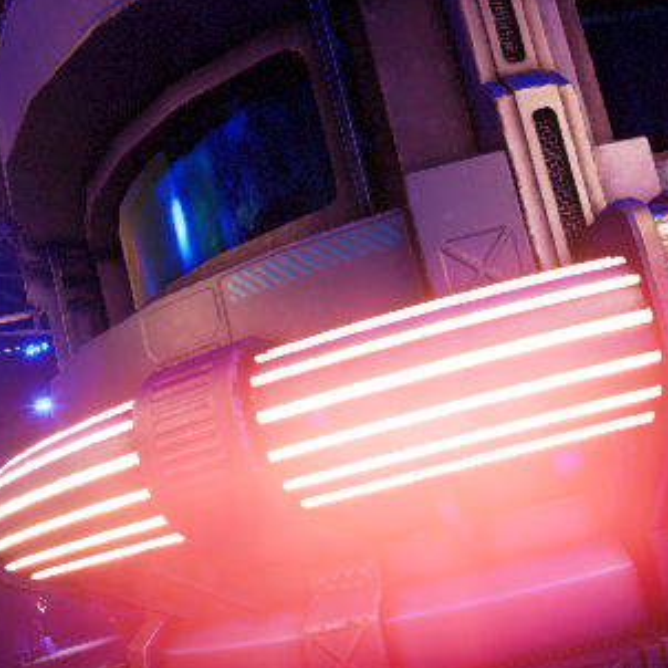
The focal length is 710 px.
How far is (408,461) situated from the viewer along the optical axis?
9.40 ft

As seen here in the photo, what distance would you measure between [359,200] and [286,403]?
142 cm

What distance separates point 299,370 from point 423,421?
21.9 inches

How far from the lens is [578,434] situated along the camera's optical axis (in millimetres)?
2793

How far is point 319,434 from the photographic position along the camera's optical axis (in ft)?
9.49

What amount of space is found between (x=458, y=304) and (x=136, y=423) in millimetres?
1479

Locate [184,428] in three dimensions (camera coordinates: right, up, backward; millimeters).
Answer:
(-603, -410, -3030)

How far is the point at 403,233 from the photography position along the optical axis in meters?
3.65

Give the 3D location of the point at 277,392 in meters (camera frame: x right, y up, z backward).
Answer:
(-0.22, -0.26, -2.99)

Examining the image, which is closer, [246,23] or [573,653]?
[573,653]

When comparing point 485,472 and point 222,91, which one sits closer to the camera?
point 485,472

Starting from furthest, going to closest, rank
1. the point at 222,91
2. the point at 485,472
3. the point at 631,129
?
the point at 222,91, the point at 631,129, the point at 485,472

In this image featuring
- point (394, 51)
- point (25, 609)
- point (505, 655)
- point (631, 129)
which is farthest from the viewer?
point (25, 609)

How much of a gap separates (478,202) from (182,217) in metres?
2.51

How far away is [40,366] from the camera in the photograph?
98.4 feet

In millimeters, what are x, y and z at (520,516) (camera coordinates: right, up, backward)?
(988, -962, -3525)

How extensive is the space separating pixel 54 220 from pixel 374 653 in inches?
190

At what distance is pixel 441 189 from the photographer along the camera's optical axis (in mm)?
3515

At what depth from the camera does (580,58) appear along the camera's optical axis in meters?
4.55

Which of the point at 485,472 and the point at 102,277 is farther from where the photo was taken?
the point at 102,277

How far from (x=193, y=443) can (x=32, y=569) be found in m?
2.00

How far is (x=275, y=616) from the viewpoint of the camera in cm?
397

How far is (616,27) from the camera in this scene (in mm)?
4809
